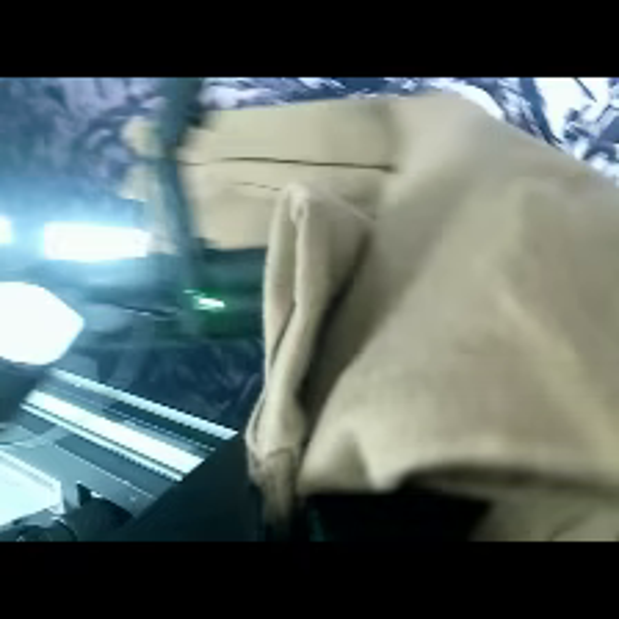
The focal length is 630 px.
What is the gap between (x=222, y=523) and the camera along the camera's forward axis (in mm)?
104

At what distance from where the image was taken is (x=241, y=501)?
4.43 inches

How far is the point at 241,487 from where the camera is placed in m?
0.118
